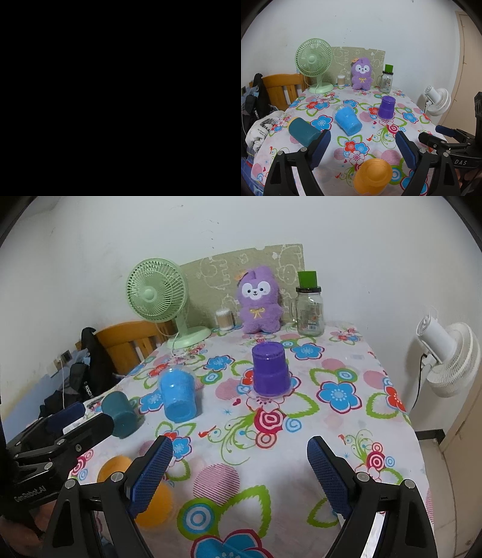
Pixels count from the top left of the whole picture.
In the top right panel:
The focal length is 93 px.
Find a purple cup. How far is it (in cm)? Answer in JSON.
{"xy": [386, 108], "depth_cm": 33.6}
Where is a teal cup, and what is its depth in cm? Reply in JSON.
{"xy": [303, 131], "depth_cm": 19.9}
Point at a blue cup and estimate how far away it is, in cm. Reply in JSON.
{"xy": [347, 120], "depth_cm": 26.0}
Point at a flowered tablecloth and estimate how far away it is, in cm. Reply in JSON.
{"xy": [391, 131], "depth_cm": 30.2}
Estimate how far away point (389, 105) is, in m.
0.330
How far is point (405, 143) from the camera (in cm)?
8.5
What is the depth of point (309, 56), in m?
0.361
